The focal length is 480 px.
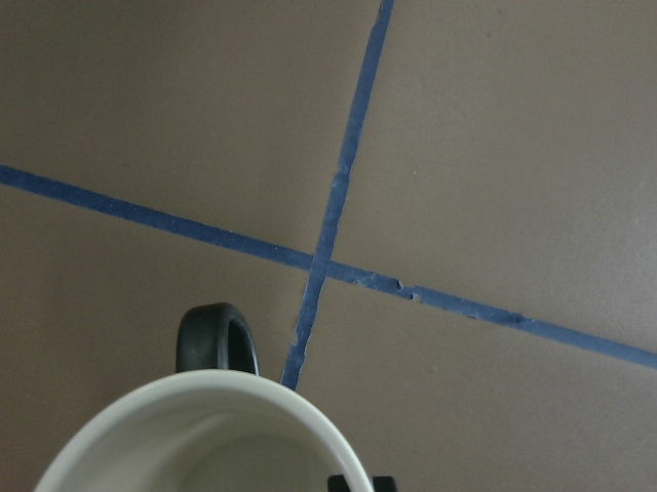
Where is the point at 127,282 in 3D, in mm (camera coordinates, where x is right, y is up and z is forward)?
(-108, -18, 255)

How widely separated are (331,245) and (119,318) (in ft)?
0.40

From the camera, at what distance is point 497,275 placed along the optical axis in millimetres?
293

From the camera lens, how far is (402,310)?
0.28 metres

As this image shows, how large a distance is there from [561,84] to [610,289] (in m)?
0.14

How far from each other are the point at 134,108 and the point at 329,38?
12.4cm

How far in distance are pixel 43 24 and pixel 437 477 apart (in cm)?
34.0

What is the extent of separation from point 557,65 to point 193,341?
0.988ft

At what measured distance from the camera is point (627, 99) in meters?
0.33

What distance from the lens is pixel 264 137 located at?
0.919ft

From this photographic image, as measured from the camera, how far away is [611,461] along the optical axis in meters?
0.29

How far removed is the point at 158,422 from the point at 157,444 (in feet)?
0.06

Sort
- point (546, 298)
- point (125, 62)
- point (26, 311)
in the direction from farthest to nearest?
point (546, 298) > point (125, 62) > point (26, 311)

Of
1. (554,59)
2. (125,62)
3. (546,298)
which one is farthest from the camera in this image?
(554,59)

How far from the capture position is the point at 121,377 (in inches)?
9.76

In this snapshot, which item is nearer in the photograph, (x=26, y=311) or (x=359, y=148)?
(x=26, y=311)

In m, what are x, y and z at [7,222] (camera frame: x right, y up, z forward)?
(-0.168, 0.013, 0.249)

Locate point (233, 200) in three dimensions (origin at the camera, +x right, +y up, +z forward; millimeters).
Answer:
(-54, 27, 271)

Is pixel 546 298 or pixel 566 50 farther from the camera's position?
pixel 566 50

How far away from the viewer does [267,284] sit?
10.56 inches

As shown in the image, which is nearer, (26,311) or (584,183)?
(26,311)

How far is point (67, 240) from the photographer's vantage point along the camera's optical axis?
25.3 centimetres

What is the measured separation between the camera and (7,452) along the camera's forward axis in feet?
0.77
